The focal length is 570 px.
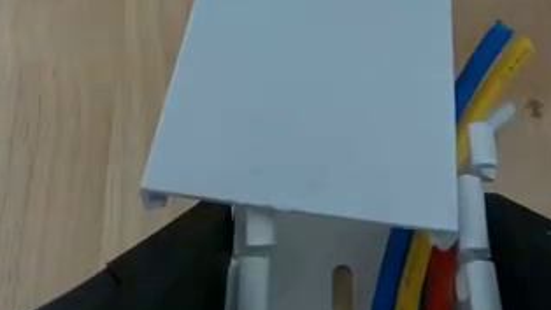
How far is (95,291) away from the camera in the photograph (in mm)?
70

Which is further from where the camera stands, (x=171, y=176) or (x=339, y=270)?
(x=339, y=270)

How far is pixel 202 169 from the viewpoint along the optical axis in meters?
0.086

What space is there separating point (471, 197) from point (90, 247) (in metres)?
0.085

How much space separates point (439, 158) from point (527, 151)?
0.221 feet

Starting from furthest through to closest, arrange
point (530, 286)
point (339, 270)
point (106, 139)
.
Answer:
point (106, 139)
point (339, 270)
point (530, 286)

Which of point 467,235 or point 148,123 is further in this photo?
point 148,123

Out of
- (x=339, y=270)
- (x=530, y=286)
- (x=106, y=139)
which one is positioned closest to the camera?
(x=530, y=286)

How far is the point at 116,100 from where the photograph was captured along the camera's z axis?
0.147 meters

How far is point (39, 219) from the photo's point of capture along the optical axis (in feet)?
0.446

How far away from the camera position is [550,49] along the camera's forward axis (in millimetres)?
153

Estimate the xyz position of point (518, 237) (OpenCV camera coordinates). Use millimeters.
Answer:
(38, 13, 88)

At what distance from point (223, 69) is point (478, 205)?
0.159 feet

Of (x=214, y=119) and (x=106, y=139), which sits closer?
(x=214, y=119)

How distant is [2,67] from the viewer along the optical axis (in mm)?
151

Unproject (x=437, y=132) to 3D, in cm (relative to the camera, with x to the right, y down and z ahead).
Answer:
(2.6, -0.4, 8.9)

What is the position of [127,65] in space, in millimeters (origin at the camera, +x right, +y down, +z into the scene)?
(-39, -24, 151)

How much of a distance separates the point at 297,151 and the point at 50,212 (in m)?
0.076

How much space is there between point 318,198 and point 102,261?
2.68 inches

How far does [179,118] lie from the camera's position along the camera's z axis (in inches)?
3.58

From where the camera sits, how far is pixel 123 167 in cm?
14.1

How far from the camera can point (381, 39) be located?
9.7 centimetres
